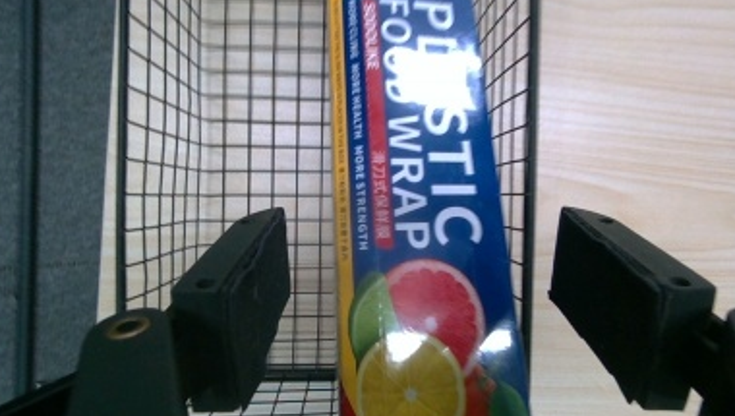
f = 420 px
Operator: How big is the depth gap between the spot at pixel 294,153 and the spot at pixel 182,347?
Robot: 15.3 cm.
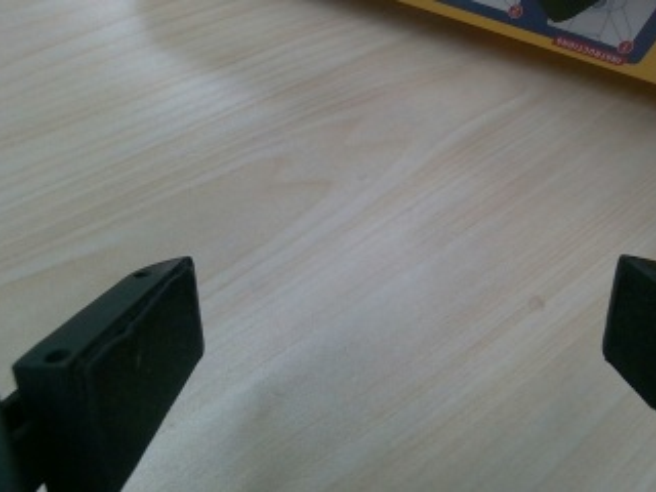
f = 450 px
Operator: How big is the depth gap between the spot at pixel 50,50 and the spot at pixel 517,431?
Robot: 6.7 cm.
